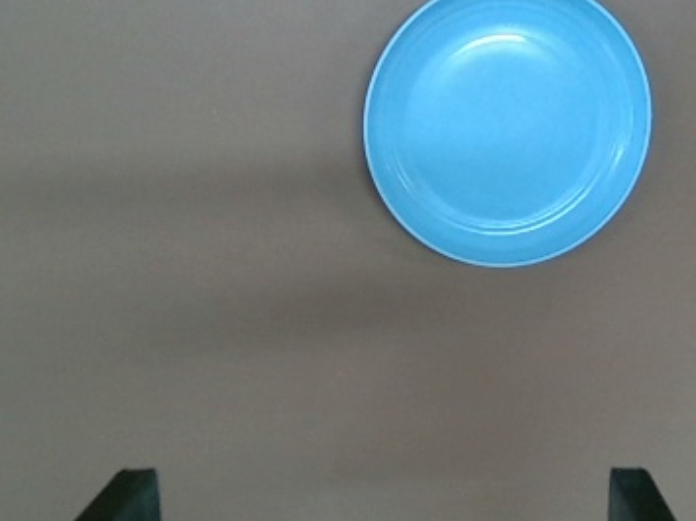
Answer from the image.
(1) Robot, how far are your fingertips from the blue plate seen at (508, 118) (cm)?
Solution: About 39.0 cm.
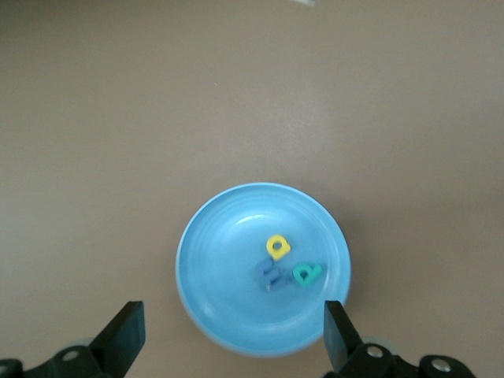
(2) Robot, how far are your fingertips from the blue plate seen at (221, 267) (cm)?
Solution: About 20.8 cm.
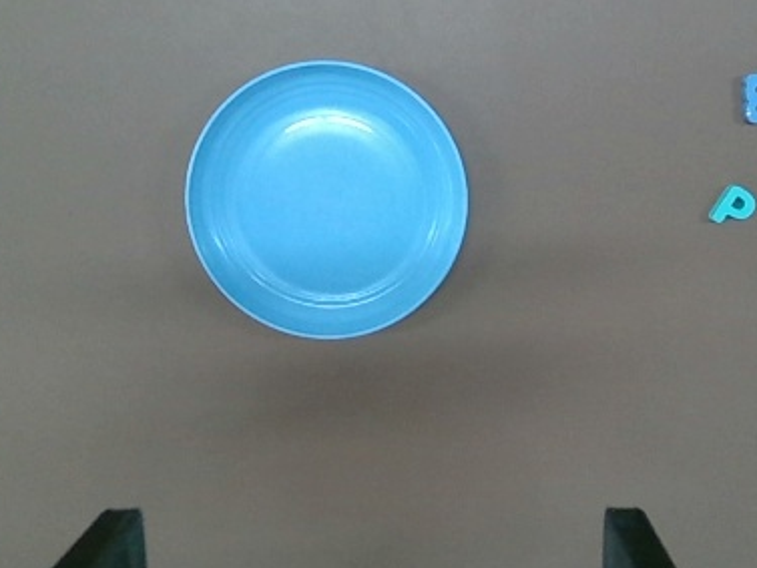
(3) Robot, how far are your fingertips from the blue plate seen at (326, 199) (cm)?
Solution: About 41.6 cm.
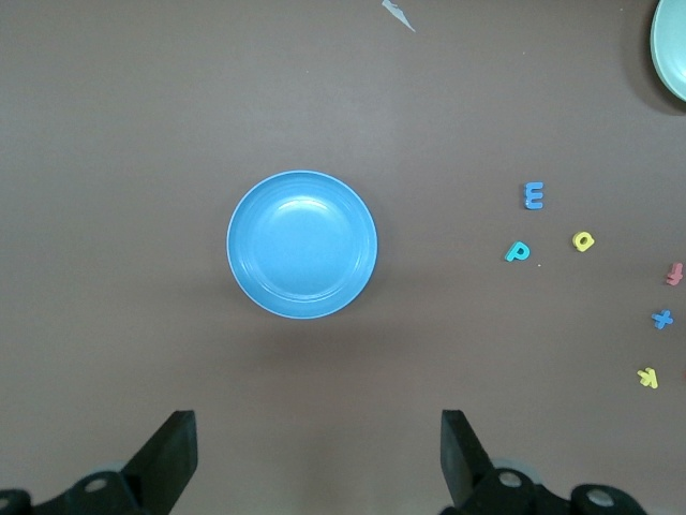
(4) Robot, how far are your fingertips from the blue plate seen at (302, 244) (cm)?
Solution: About 41.5 cm.
